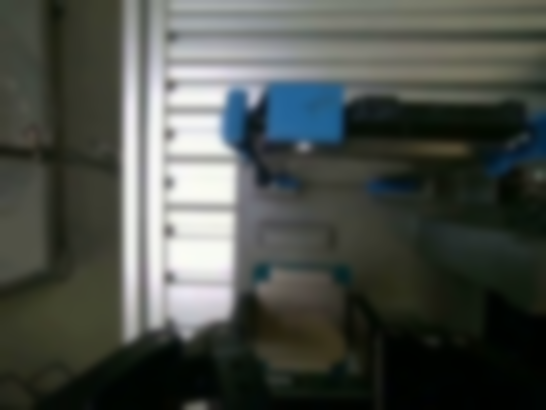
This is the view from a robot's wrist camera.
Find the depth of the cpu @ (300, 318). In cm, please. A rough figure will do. 14 centimetres
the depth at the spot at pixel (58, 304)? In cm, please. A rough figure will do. 114 centimetres
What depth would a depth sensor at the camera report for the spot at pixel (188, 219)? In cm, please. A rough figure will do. 28 centimetres
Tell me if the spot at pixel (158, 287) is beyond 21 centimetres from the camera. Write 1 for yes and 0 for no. 1
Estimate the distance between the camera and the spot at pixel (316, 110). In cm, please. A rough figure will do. 11 centimetres
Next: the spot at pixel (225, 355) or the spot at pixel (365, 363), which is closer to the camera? the spot at pixel (225, 355)
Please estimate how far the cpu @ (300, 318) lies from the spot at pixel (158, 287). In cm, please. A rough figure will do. 18 centimetres
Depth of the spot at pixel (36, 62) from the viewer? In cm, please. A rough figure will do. 99 centimetres
